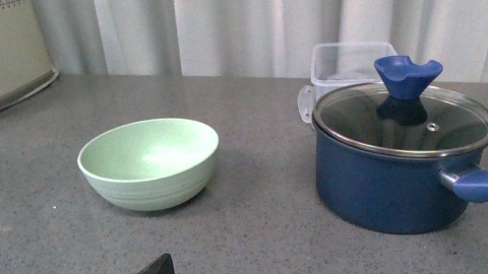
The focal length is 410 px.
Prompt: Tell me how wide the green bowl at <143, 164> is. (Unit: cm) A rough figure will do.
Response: 13 cm

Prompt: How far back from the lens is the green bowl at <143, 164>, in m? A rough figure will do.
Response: 0.45 m

